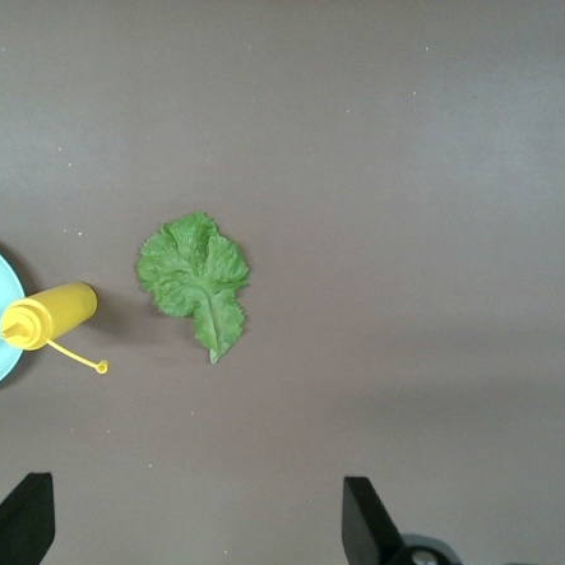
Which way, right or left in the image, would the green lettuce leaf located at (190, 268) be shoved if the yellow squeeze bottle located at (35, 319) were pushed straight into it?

right

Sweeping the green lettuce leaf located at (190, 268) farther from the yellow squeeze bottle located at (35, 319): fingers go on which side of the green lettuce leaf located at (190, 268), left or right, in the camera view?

left

